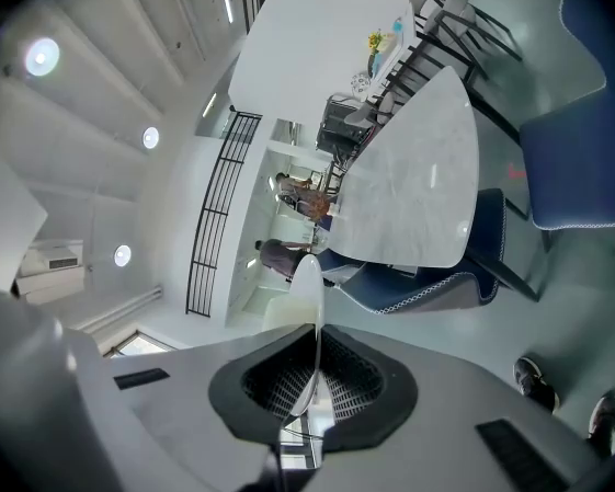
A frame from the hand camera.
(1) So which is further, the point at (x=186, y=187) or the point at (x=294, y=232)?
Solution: point at (x=294, y=232)
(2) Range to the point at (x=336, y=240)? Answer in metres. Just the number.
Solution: 1.11
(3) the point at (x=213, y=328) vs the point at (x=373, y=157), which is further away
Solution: point at (x=213, y=328)
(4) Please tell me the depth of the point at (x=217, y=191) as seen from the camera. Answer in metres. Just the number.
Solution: 4.31
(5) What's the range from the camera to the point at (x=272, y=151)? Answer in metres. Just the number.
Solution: 4.65
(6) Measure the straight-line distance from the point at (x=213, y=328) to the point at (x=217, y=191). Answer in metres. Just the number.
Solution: 3.91
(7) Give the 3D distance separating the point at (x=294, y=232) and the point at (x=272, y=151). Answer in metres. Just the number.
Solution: 3.68
